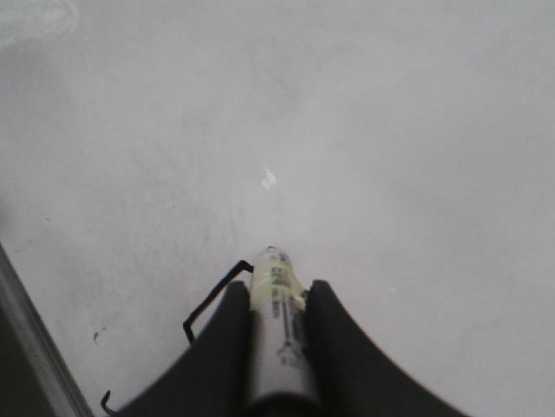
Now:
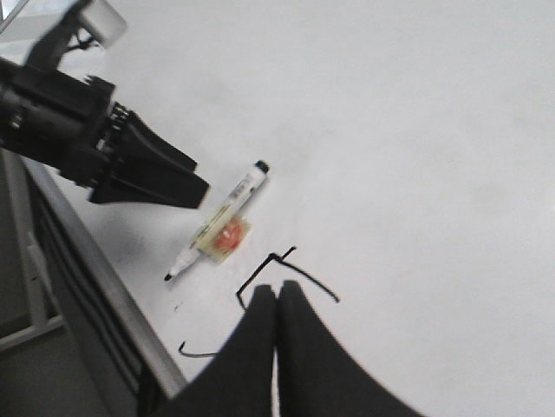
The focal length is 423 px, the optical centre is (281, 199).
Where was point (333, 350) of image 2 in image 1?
on the gripper
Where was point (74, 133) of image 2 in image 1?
moved
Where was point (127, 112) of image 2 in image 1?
moved
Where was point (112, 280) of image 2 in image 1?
[7, 282]
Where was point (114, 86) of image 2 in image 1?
moved
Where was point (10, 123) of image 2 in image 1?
moved
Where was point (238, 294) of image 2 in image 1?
[187, 325]
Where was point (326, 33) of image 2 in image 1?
out of view
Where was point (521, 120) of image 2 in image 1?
out of view
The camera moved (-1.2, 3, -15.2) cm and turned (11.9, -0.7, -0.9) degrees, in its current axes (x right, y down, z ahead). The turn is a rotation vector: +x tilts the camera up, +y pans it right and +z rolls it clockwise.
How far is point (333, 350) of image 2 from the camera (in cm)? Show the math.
Match in image 1: it moves with the camera, so can't triangulate
Depth ≈ 8.0 cm
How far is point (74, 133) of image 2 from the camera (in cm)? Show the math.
Match in image 1: it moved, so can't triangulate
Depth ≈ 26.5 cm
